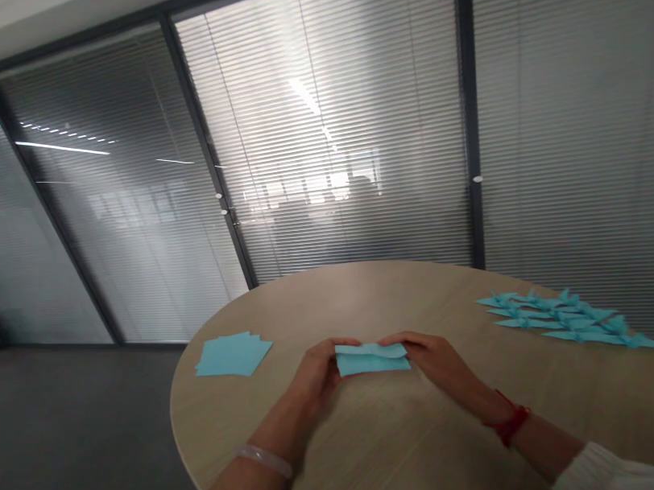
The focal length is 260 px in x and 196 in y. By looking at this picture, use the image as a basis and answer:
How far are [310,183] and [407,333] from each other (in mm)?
938

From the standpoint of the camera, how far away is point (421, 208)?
1.146 m

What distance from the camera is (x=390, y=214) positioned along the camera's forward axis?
1.210 m

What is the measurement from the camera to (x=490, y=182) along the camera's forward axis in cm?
106.7

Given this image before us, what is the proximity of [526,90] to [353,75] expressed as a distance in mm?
617

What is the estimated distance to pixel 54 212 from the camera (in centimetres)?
142.7

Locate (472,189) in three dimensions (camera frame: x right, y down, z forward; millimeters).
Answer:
(590, -305, 1096)

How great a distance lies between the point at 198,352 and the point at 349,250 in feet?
3.095

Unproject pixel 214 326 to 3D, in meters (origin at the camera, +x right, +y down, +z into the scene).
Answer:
(-0.291, 0.277, 0.655)

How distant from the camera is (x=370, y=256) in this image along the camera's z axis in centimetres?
128.6

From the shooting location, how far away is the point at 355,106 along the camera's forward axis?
997 millimetres

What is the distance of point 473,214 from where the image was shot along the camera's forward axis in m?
1.156

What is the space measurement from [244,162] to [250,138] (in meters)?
0.143

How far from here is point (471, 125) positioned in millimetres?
997

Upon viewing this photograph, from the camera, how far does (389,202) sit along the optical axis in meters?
1.173

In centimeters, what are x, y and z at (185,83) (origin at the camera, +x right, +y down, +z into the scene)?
(-61.2, -93.4, 100.0)
